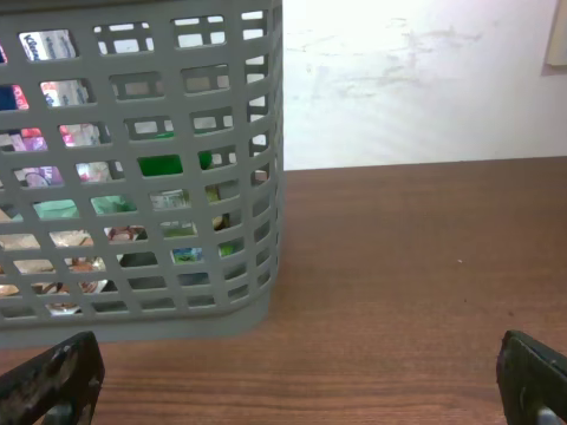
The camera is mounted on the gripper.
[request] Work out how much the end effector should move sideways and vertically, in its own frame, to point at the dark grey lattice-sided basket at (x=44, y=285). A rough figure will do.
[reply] The alignment correction needed for the dark grey lattice-sided basket at (x=44, y=285) in the gripper frame is 20 centimeters left and 10 centimeters down.
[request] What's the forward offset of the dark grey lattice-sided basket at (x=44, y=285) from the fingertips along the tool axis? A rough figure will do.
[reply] The gripper's remaining advance to be level with the dark grey lattice-sided basket at (x=44, y=285) is 17 centimeters.
